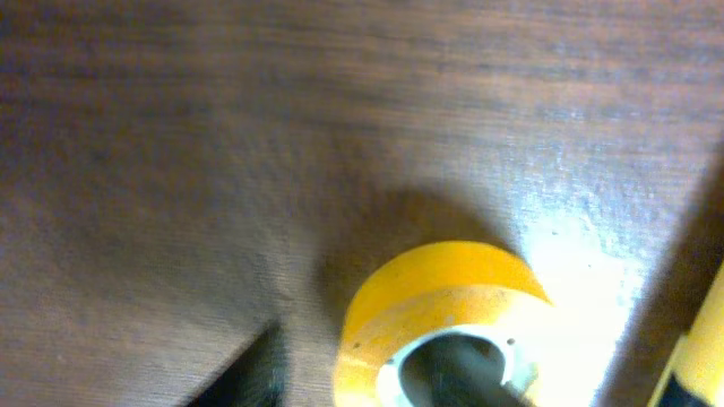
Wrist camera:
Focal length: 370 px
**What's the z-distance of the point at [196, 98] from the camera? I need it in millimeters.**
81 mm

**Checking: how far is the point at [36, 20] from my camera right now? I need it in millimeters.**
77 mm

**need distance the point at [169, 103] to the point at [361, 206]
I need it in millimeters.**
49 mm

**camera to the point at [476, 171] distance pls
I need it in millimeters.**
83 mm

